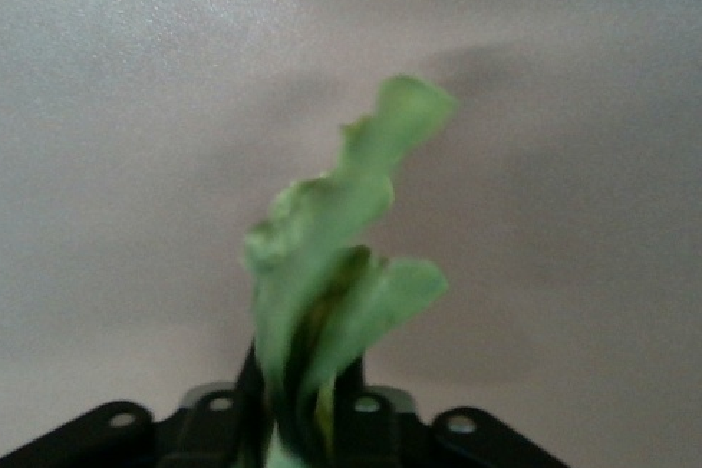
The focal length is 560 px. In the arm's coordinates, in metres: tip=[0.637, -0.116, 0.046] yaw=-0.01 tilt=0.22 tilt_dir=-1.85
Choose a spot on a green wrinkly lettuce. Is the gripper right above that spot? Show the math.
Green wrinkly lettuce: at (329, 296)
Going straight down, the gripper lands at: (306, 380)
Offset right in the image ≈ 0.009 m
Offset up in the image ≈ 0.036 m
Image right, in the arm's axes = (cos(yaw), sin(yaw)) = (cos(-0.01), sin(-0.01)) = (1.000, -0.010)
Image up, in the arm's axes = (-sin(yaw), cos(yaw)) = (0.010, 1.000)
Move = offset right * image right + offset up * image up = 0.009 * (1.000, -0.010) + 0.036 * (0.010, 1.000) = (0.009, 0.036) m
New position = tip + move = (0.637, -0.116) + (0.009, 0.036) = (0.646, -0.080) m
Length of the move = sqrt(0.009^2 + 0.036^2) = 0.037 m
Lined up (within 0.02 m)? 0.037 >= 0.02, so no
